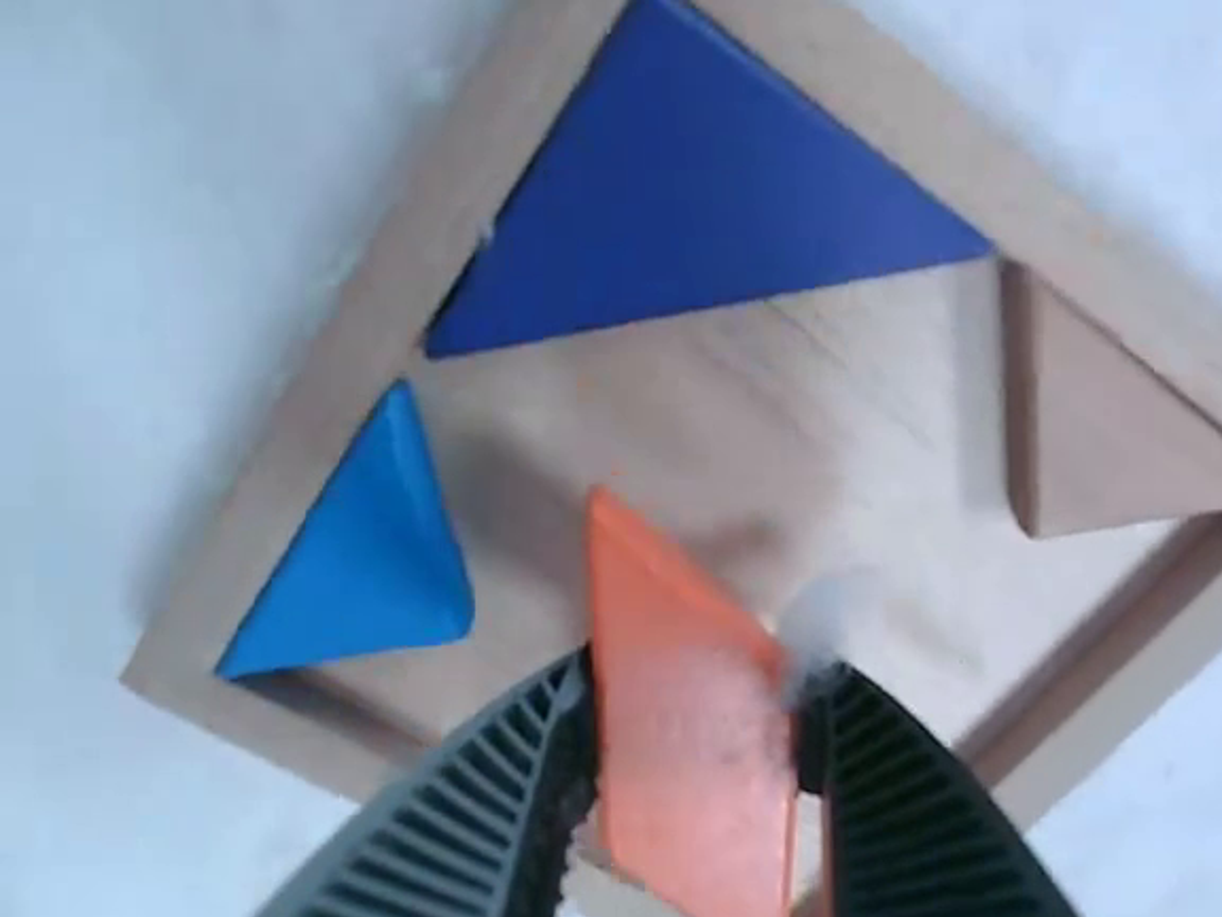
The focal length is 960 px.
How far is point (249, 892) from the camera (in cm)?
15.5
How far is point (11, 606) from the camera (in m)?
0.134
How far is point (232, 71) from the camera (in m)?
0.110
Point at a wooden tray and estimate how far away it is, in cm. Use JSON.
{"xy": [363, 361], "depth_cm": 11.6}
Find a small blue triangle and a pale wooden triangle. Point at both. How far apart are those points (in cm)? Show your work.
Small blue triangle: pixel (363, 542), depth: about 12.4 cm
Pale wooden triangle: pixel (1093, 414), depth: about 12.4 cm
Difference in the image plane: about 9.5 cm
Depth difference = 12.4 - 12.4 = 0.0 cm
Distance = sqrt(difference in the image plane^2 + depth difference^2) = sqrt(9.5^2 + 0.0^2) = 9.5 cm
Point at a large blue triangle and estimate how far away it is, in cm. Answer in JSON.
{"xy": [701, 192], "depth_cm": 10.9}
